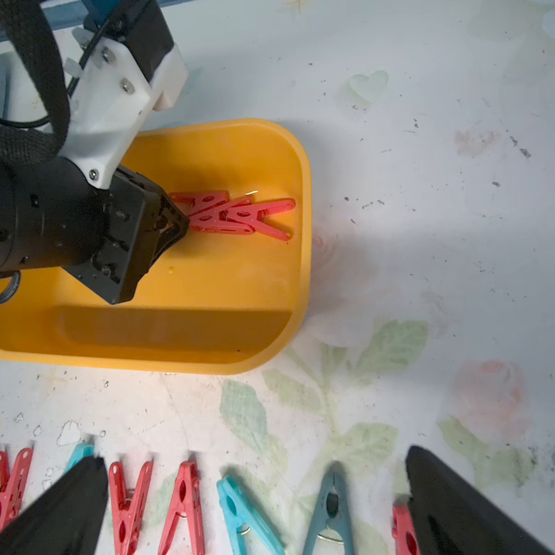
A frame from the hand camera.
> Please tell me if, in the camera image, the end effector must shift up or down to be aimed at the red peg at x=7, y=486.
down
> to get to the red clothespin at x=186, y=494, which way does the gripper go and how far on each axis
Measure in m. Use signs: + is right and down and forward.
-0.045, +0.133, +0.075
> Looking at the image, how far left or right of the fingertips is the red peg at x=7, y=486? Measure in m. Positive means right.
-0.196
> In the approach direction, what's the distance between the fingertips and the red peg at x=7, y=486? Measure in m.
0.095
